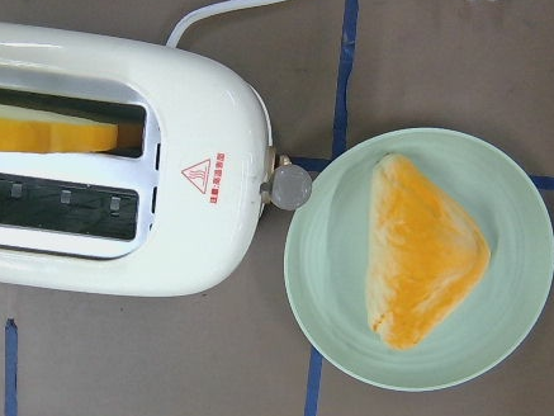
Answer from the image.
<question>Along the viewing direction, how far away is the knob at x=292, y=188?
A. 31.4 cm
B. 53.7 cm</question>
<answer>A</answer>
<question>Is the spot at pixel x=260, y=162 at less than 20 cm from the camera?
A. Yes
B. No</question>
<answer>B</answer>
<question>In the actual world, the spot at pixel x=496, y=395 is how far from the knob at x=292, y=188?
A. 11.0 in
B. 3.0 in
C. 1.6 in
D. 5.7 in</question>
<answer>A</answer>
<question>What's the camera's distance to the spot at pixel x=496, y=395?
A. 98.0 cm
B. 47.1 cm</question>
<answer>B</answer>
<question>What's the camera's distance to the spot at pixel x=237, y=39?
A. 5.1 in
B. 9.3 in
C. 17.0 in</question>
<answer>C</answer>
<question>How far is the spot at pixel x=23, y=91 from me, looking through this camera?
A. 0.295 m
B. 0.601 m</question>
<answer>A</answer>
